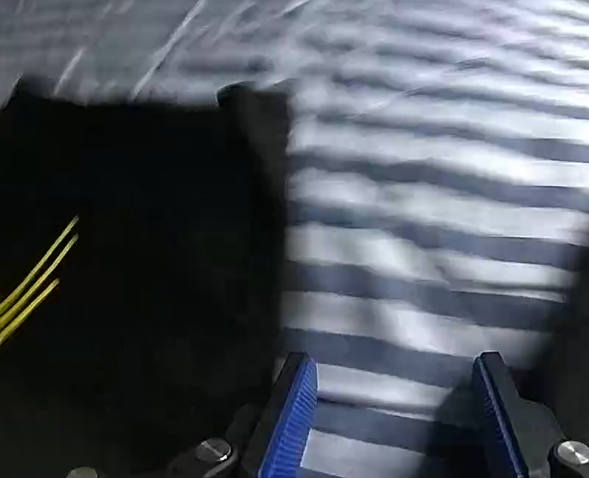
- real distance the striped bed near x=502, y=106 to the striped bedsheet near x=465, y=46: 42 mm
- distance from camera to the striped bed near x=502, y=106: 174 mm
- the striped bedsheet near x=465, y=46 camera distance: 195 mm
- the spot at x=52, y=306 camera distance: 173 mm
